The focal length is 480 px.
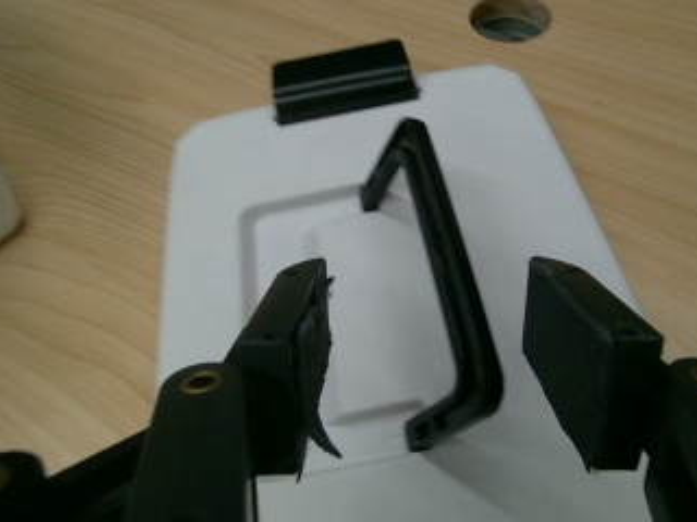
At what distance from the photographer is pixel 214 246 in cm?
19.8

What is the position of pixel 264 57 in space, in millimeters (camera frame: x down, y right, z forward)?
(-125, -51, 296)

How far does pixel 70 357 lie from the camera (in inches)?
8.44

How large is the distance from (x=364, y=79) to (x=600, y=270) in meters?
0.133

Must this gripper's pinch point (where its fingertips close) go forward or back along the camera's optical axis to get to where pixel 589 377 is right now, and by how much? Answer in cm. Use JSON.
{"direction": "back", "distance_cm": 4.1}

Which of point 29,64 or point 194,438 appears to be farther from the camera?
point 29,64

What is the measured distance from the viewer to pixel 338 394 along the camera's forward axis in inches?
6.77

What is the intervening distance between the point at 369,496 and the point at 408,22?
26.7cm

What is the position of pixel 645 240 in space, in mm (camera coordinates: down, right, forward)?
(-9, 130, 195)

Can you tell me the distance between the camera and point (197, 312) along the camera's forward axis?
185mm

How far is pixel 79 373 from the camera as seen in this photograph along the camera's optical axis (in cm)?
21.0

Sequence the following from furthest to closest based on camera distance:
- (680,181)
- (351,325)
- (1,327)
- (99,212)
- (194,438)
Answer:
(99,212)
(1,327)
(680,181)
(351,325)
(194,438)

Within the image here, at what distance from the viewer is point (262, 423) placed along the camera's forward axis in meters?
0.074

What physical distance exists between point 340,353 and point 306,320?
101 mm

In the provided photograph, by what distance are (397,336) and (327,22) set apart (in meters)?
0.224

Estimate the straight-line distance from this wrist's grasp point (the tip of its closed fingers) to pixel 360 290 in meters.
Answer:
0.076

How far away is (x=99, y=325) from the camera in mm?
220

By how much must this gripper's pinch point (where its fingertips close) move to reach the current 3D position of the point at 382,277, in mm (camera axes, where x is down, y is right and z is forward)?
(0, -5, 75)

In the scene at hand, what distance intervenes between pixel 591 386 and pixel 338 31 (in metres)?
0.283

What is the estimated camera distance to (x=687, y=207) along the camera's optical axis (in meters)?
0.200

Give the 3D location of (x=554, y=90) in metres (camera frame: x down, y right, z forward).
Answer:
(-0.093, 0.111, 0.246)

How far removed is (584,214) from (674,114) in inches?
4.03

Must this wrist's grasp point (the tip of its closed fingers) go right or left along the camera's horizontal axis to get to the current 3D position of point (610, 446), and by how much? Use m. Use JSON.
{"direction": "right", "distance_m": 0.021}

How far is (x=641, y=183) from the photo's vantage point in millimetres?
209

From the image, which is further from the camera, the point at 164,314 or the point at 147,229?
the point at 147,229

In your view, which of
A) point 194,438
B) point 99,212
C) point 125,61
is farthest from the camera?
point 125,61

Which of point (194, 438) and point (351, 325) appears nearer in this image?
point (194, 438)
